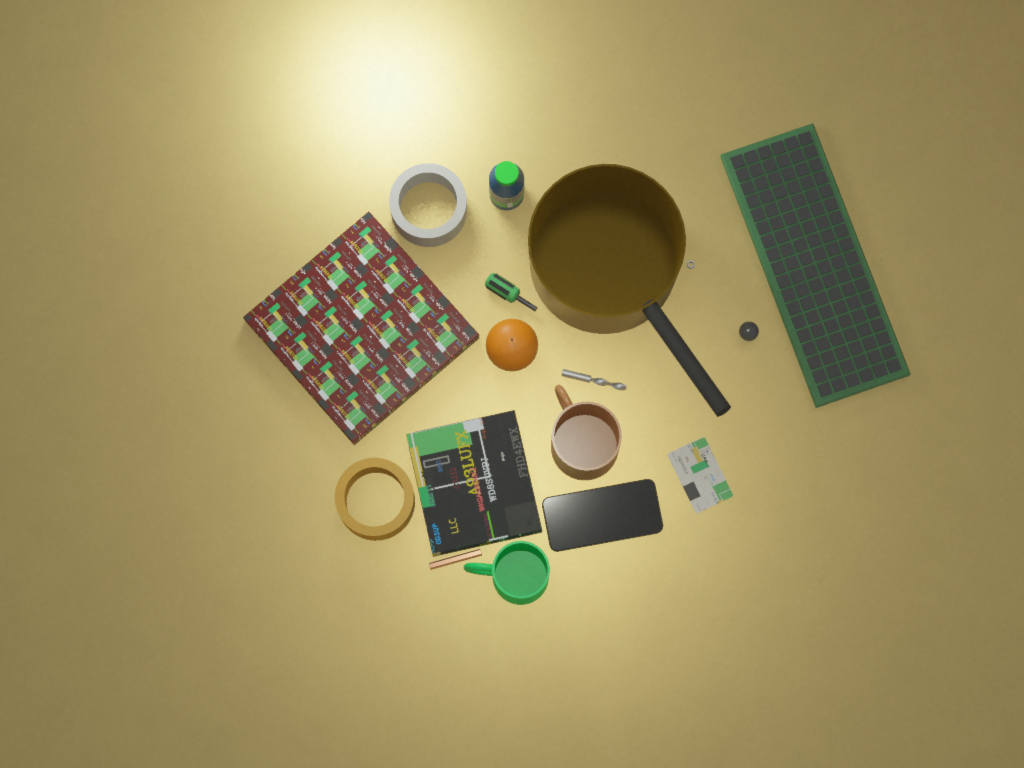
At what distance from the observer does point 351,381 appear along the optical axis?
123.05 inches

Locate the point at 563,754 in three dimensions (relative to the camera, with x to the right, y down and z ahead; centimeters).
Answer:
(6.5, 46.7, 306.0)

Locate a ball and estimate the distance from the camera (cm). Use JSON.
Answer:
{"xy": [748, 331], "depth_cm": 313.8}

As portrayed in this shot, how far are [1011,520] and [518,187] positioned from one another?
763mm

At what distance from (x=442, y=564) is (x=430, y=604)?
5.3 centimetres

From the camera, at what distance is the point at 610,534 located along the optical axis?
10.187 feet

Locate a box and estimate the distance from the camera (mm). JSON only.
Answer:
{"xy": [361, 327], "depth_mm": 3139}

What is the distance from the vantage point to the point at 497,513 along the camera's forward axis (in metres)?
3.089

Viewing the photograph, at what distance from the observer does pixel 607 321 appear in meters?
3.078

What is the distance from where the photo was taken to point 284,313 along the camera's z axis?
10.310 feet

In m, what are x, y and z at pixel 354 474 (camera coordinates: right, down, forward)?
(-0.200, 0.115, 3.080)

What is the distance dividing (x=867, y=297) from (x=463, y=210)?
21.11 inches

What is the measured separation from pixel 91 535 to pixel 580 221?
0.753m

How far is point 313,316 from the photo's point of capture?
3.142m

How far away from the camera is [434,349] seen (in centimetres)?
313.4

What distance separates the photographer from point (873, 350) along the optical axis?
123.81 inches
